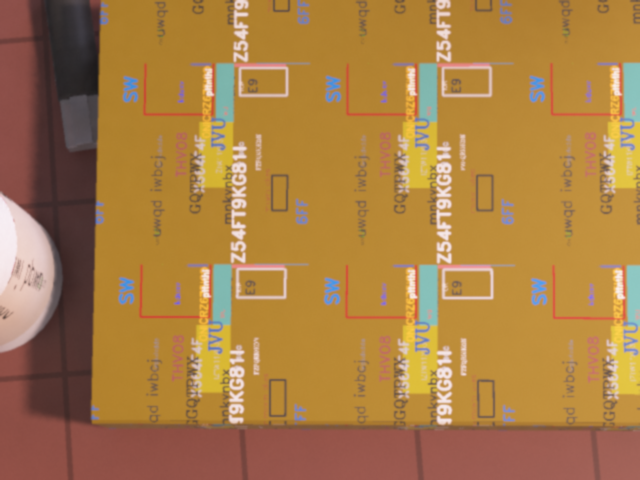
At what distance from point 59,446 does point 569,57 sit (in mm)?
189

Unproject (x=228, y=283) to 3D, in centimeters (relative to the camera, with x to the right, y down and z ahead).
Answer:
(-2.6, 1.2, 53.1)

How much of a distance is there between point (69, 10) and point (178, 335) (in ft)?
0.357

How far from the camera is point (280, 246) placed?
532 millimetres

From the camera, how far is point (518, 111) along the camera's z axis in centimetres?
53.5

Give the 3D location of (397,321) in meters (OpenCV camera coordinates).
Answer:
(0.022, 0.023, 0.528)

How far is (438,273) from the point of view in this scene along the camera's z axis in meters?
0.529

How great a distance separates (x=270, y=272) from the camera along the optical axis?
53.1 centimetres

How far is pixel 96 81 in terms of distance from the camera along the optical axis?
566 millimetres

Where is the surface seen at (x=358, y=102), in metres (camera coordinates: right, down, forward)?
(0.011, -0.039, 0.537)

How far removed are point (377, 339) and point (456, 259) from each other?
3.2 centimetres

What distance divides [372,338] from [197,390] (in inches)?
2.01

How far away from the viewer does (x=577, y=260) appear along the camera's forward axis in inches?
20.80

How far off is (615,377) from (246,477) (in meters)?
0.114

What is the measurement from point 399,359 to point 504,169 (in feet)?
0.202

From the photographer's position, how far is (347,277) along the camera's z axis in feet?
1.738

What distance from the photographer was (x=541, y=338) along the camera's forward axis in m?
0.526

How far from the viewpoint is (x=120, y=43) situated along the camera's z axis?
1.776 feet
